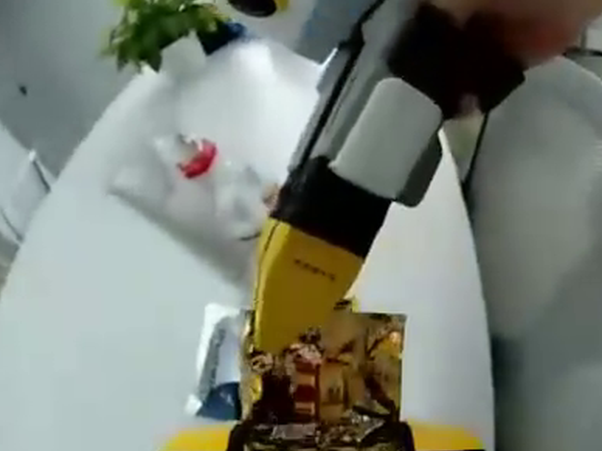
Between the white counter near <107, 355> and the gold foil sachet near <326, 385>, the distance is 14.5 in.
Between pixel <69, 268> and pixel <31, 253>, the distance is 13.8 in.
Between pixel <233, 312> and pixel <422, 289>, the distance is 7.2 in.
